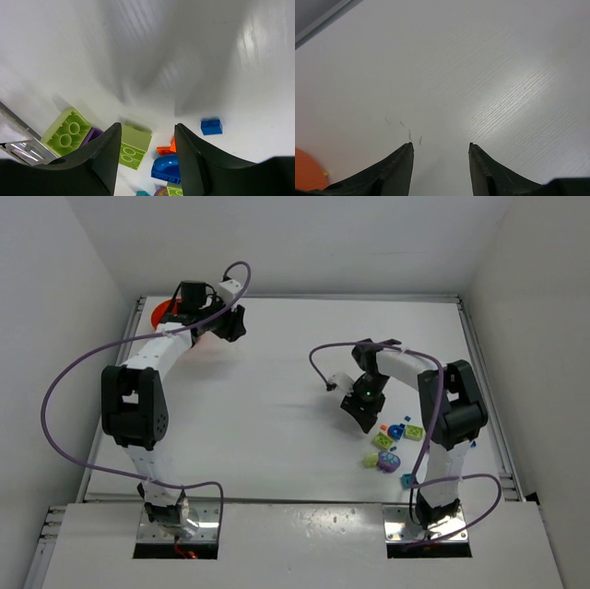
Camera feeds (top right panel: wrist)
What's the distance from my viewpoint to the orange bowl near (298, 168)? 9.2 inches.
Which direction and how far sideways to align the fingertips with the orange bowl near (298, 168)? For the orange bowl near (298, 168): 6.5 inches to the left.
